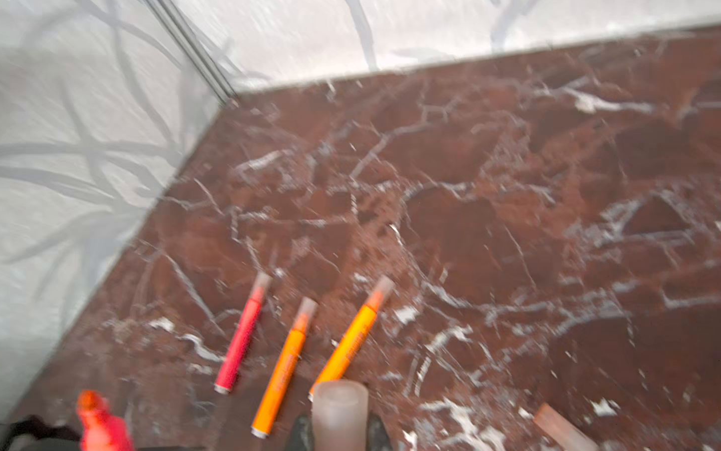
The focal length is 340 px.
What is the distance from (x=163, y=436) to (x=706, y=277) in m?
0.52

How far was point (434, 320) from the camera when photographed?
12.65 inches

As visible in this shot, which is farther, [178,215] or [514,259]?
[178,215]

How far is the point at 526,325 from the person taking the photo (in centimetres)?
29.4

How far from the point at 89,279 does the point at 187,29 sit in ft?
1.69

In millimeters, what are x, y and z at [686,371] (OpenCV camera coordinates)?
(220, 93, 245)

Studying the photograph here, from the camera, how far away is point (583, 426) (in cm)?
24.6

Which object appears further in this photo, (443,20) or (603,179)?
(443,20)

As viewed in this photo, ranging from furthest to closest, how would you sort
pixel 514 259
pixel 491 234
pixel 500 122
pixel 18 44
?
pixel 18 44 → pixel 500 122 → pixel 491 234 → pixel 514 259

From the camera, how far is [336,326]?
351 millimetres

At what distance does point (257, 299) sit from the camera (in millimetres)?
396

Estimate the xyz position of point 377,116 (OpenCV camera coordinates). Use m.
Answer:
(0.023, -0.153, 0.518)

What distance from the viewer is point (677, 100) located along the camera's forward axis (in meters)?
0.36

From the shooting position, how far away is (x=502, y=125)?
0.42m

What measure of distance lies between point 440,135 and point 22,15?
65.7 cm

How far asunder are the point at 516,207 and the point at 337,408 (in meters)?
0.32

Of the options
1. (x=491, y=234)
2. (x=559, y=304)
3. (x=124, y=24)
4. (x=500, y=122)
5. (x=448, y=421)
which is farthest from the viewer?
(x=124, y=24)

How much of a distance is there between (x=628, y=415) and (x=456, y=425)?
0.373 ft

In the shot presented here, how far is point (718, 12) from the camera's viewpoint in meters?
0.41

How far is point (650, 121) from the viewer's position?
35.7 cm

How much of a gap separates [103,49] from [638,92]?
802 mm

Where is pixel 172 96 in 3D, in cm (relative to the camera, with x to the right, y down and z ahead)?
(-40.7, -25.9, 70.4)
